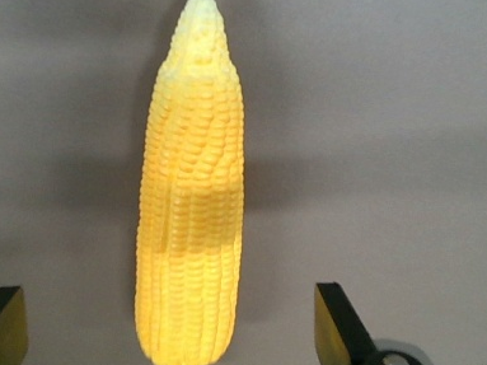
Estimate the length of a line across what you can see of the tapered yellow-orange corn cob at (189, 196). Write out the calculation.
True size ≈ 4.7 cm
Endpoints: (141, 194), (244, 199)
Size in pixels = √((244 − 141)² + (199 − 194)²) = 103 px
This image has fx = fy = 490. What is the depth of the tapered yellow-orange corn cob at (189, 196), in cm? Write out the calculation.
Distance = focal length × true size ÷ size in pixels = 490 × 4.7 ÷ 103 = 22.4 cm
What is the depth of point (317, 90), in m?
0.24
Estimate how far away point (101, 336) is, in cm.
28.7
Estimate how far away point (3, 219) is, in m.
0.27
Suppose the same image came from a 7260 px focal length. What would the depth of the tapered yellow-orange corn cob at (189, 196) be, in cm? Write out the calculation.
Distance = focal length × true size ÷ size in pixels = 7260 × 4.7 ÷ 103 = 331.3 cm
